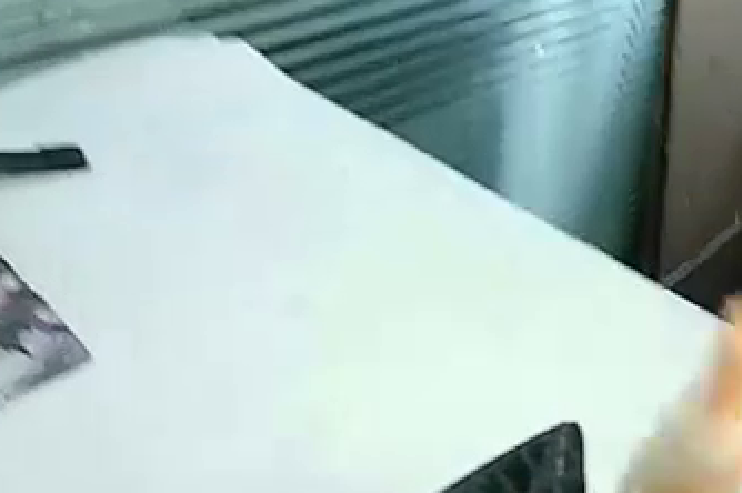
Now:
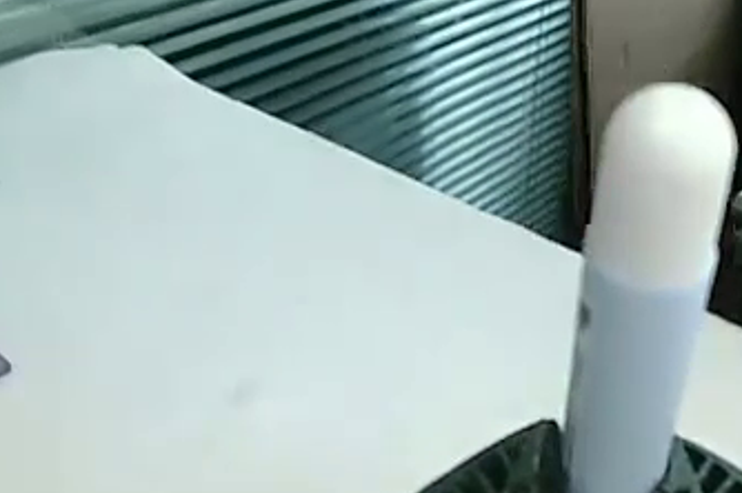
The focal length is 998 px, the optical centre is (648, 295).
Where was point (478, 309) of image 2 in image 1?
[550, 334]
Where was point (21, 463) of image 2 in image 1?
[92, 454]
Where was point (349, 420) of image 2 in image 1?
[415, 439]
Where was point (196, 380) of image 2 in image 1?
[268, 384]
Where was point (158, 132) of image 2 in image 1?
[252, 127]
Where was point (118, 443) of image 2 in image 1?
[188, 442]
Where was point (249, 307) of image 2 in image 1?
[326, 313]
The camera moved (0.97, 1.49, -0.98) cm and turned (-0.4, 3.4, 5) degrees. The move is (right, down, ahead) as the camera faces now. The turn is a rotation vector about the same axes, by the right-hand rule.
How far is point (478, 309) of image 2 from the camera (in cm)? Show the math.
Match in image 1: (550, 334)
Lens distortion: small
Corrected for the turn = (550, 334) rotated by (0.4, -3.4, -5) degrees = (493, 338)
Shift in y = 338 − 309 = 29 px
Pixels from centre = 338 − 295 = 43 px
Depth = (focal length × move down − pixels from centre × move ahead) ÷ shift = (998 × 1.49 − 43 × (-0.98)) ÷ 29 = (1487.02 − (-42.14)) ÷ 29 = 1529.16 ÷ 29 = 52.7 cm
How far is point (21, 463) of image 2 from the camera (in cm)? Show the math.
Match in image 1: (92, 454)
Lens distortion: small
Corrected for the turn = (92, 454) rotated by (0.4, -3.4, -5) degrees = (29, 504)
Shift in y = 504 − 463 = 41 px
Pixels from centre = 504 − 295 = 209 px
Depth = (focal length × move down − pixels from centre × move ahead) ÷ shift = (998 × 1.49 − 209 × (-0.98)) ÷ 41 = (1487.02 − (-204.82)) ÷ 41 = 1691.84 ÷ 41 = 41.3 cm
